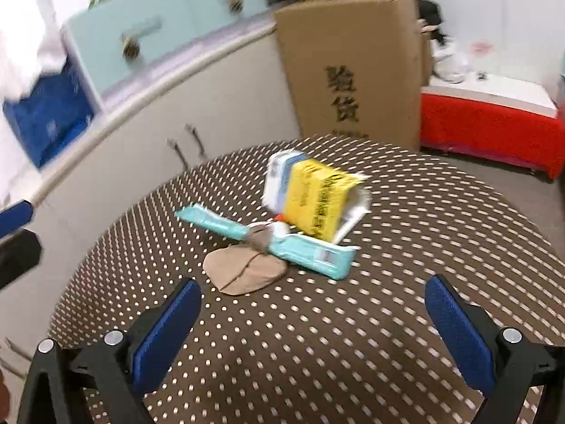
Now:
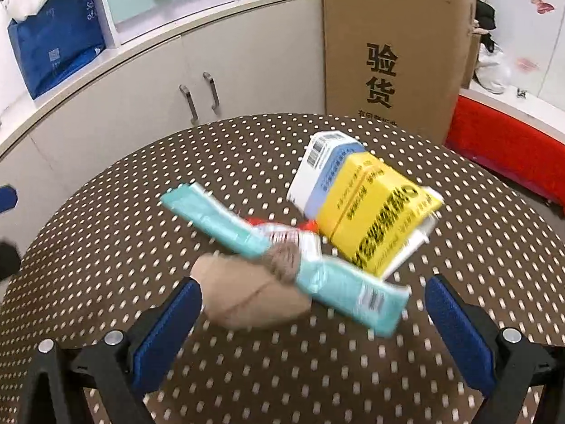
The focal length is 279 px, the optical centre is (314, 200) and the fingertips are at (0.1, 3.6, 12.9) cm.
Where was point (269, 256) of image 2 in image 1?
[249, 235]
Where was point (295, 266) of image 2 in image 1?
[268, 240]
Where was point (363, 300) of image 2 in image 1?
[319, 257]
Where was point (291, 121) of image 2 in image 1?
[260, 150]
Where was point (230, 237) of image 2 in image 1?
[222, 228]
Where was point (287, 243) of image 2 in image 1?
[262, 227]
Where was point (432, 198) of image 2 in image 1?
[354, 178]
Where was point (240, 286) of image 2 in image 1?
[235, 262]
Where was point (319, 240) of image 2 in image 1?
[287, 226]
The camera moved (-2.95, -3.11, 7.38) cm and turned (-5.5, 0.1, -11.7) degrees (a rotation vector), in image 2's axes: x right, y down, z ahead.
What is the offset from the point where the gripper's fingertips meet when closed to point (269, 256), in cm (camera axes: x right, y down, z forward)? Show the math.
In image 1: (249, 235)
Lens distortion: small
Without the rotation = (249, 235) rotated by (5.5, -0.1, 11.7) degrees = (246, 194)
Disparity in y = 194 - 256 = -62 px
Pixels from centre = 194 - 200 = -6 px
Depth = (focal length * move down - pixels from centre * move ahead) / disparity = (279 * (-3.11) - (-6) * 7.38) / (-62) = (-867.69 - (-44.28)) / (-62) = -823.41 / (-62) = 13.3 cm
Right of the camera = (x - centre x) * depth / focal length = (269 - 314) * 13.3 / 279 = -2.1 cm
Down from the camera = (y - centre y) * depth / focal length = (256 - 200) * 13.3 / 279 = 2.7 cm
From the fingertips = (right, down, depth) - fingertips = (-2.1, 2.7, 13.3) - (0.1, 3.6, 12.9) = (-2.2, -0.9, 0.4) cm
Between the fingers? maybe
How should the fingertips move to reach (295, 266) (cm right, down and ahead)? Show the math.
In image 1: (268, 240)
Lens distortion: small
Without the rotation = (268, 240) rotated by (5.5, -0.1, 11.7) degrees = (263, 203)
Disparity in y = 203 - 266 = -63 px
Pixels from centre = 203 - 200 = 3 px
Depth = (focal length * move down - pixels from centre * move ahead) / disparity = (279 * (-3.11) - 3 * 7.38) / (-63) = (-867.69 - 22.14) / (-63) = -889.83 / (-63) = 14.1 cm
Right of the camera = (x - centre x) * depth / focal length = (295 - 314) * 14.1 / 279 = -1.0 cm
Down from the camera = (y - centre y) * depth / focal length = (266 - 200) * 14.1 / 279 = 3.3 cm
From the fingertips = (right, down, depth) - fingertips = (-1.0, 3.3, 14.1) - (0.1, 3.6, 12.9) = (-1.1, -0.3, 1.2) cm
Between the fingers? maybe
